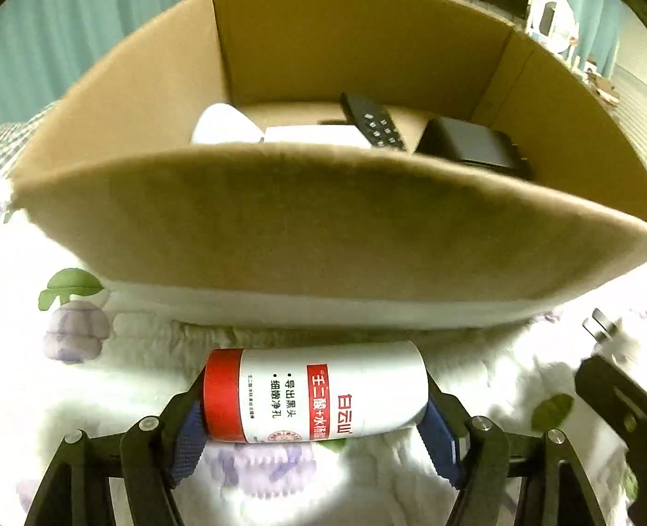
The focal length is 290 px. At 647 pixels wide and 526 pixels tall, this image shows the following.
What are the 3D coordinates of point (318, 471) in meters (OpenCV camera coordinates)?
(-0.001, 0.082, 0.092)

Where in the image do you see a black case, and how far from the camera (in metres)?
[472,148], 0.133 metres

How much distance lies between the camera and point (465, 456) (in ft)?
0.195

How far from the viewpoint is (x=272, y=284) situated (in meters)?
0.062

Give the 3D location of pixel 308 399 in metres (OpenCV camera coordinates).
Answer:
(-0.005, 0.043, 0.084)

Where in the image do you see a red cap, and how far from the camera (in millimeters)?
(223,396), 82 millimeters

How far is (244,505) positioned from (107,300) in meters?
0.121

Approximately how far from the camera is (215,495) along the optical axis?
8.0 centimetres

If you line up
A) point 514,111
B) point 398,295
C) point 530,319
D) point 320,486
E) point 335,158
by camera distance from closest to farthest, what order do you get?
point 335,158, point 398,295, point 320,486, point 530,319, point 514,111

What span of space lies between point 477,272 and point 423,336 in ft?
0.250

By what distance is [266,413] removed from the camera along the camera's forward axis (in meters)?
0.082

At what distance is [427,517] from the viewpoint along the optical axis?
0.078 m

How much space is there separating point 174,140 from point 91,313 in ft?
0.325

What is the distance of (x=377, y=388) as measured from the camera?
8.7 centimetres

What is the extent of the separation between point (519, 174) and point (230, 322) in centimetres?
17.6

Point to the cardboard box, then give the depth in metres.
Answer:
[325, 234], 0.046 metres

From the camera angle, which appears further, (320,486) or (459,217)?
(320,486)

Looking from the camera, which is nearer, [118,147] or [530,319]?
[118,147]

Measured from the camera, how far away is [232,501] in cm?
8.0

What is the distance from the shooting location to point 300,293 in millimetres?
66
